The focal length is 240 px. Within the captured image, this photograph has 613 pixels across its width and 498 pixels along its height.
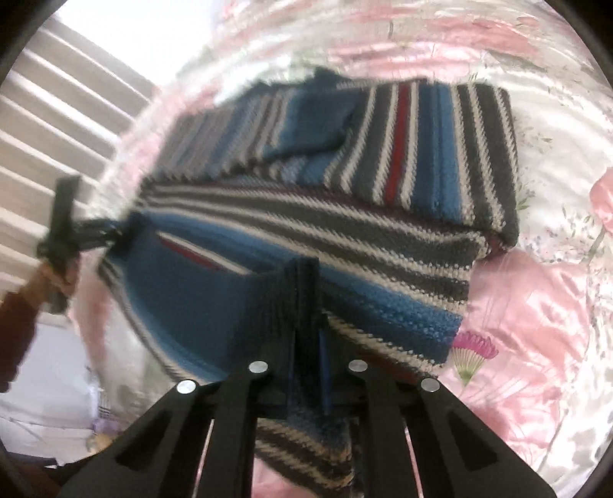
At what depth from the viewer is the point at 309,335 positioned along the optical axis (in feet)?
0.376

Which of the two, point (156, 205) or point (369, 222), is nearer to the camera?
point (369, 222)

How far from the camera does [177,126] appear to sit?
1.289ft

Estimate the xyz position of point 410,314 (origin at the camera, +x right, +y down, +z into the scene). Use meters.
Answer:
(0.064, 0.033, 0.134)

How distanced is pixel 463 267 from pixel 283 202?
16.5 centimetres

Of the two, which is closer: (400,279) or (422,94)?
(400,279)

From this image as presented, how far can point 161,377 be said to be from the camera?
0.216 meters

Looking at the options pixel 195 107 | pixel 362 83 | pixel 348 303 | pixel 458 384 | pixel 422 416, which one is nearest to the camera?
pixel 422 416

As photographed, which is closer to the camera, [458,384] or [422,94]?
[458,384]

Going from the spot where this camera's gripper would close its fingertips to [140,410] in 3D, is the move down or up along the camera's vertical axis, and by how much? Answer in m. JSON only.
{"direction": "down", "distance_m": 0.173}

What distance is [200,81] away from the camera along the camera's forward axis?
0.450 metres

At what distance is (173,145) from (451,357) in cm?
51.7

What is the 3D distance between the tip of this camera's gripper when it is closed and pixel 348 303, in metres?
0.042

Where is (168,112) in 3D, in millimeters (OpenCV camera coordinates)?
(-374, -403, 467)

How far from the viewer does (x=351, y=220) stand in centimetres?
18.0

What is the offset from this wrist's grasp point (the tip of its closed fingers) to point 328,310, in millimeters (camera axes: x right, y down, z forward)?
(14, -2, 35)

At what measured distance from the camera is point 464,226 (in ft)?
0.424

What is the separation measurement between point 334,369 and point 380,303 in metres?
0.079

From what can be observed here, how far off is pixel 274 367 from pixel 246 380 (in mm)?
13

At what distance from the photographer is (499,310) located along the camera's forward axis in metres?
0.109

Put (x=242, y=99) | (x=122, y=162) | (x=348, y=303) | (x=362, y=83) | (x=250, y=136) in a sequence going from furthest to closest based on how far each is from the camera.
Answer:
(x=122, y=162) → (x=242, y=99) → (x=250, y=136) → (x=362, y=83) → (x=348, y=303)

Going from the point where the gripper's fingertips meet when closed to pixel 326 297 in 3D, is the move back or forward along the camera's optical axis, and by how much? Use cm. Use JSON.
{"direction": "forward", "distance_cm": 3.9}

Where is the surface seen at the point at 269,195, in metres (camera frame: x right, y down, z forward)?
(-0.037, -0.066, 0.232)

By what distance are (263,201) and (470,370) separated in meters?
0.228

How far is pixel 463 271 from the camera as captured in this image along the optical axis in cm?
12.2

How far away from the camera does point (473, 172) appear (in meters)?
0.134

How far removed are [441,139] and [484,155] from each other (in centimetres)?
4.0
